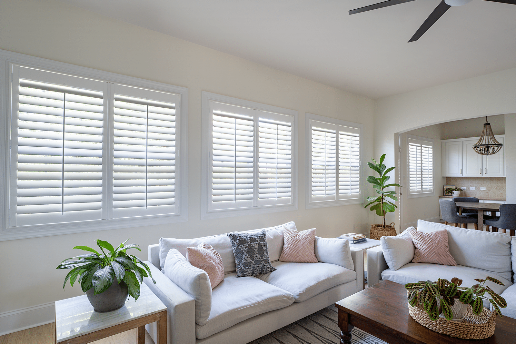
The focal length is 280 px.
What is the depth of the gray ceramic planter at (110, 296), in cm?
164.9
